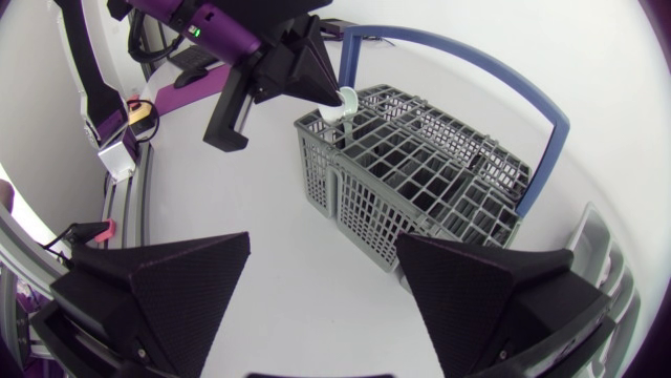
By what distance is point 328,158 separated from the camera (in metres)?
0.21

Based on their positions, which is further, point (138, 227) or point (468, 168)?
point (138, 227)

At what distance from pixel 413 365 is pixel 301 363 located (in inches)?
4.32

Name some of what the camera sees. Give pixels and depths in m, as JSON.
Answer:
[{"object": "pale utensil", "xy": [344, 105], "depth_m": 0.224}]

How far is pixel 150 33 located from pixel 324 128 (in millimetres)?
4711

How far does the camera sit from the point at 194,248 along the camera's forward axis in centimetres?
6.2

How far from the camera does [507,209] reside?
148 mm

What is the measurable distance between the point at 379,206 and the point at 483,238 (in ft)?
0.29

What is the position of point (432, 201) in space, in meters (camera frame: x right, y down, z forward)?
(0.079, 0.018, 0.165)

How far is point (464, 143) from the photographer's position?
211 mm

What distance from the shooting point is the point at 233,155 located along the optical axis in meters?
0.38

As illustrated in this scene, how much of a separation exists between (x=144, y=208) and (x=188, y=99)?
388 millimetres

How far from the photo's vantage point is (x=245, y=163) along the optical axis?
0.37m

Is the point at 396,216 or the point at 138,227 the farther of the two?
the point at 138,227

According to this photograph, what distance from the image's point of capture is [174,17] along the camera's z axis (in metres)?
0.09

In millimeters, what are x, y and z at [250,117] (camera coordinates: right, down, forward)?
(-157, -124, 467)

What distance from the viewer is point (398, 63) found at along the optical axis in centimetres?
69.1
